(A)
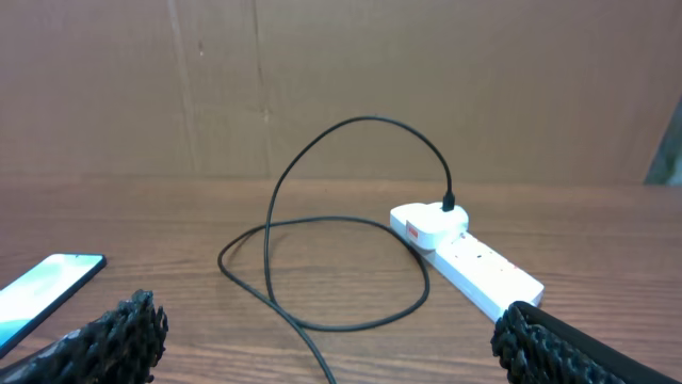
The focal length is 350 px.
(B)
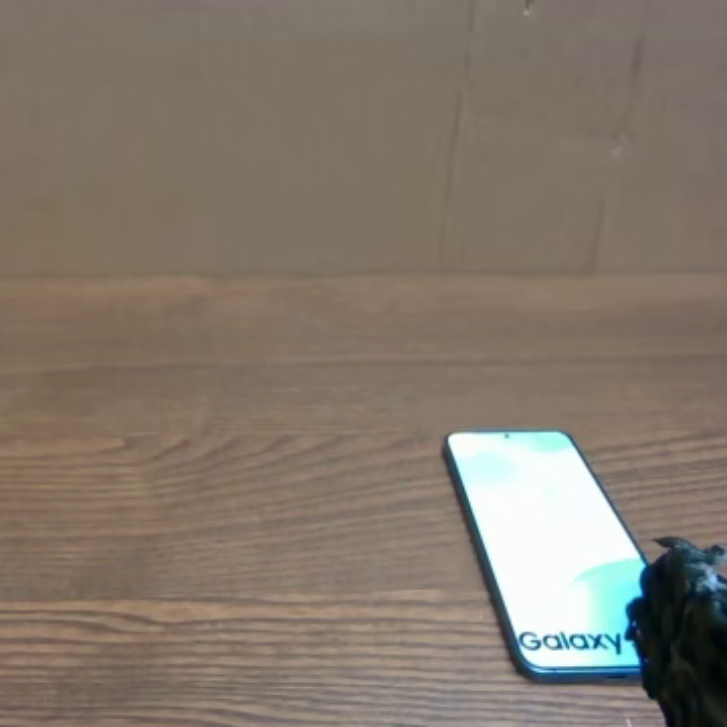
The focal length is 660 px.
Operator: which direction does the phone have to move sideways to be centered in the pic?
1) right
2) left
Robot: 2) left
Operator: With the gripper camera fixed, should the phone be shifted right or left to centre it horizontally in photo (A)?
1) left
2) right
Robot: 2) right
